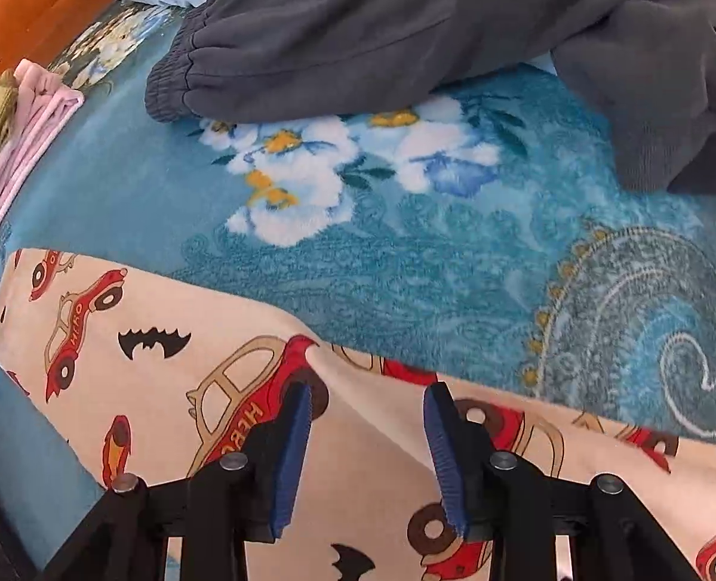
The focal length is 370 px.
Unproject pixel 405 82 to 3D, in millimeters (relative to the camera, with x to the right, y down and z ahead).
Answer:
(28, -127, 197)

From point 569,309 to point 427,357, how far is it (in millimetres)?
73

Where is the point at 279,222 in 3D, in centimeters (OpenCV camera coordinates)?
(-4.5, -3.9, 20.4)

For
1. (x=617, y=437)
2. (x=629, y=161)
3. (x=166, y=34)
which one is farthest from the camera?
(x=166, y=34)

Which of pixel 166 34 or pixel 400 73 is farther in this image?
pixel 166 34

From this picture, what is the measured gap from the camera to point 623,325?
0.472 ft

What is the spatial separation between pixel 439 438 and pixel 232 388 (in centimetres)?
10.8

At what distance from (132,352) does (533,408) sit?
21.3 cm

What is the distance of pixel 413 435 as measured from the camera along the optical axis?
5.50 inches

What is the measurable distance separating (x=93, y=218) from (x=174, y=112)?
11.3 cm

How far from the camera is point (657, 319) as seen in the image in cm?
14.0

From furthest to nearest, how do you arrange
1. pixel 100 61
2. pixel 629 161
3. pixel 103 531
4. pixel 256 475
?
pixel 100 61 → pixel 629 161 → pixel 256 475 → pixel 103 531

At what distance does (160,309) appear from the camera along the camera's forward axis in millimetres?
193

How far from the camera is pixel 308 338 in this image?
0.166 metres

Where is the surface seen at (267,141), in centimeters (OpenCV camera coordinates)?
(-6.1, -10.1, 23.0)

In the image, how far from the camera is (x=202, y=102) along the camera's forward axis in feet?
0.742

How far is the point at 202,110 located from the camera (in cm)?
23.0

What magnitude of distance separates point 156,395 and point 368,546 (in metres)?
0.131

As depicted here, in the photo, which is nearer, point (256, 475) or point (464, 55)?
point (256, 475)

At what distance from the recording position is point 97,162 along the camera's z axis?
0.903 ft

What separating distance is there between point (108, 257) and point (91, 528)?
235 mm

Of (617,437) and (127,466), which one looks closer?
(617,437)

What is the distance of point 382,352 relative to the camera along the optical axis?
0.166 m
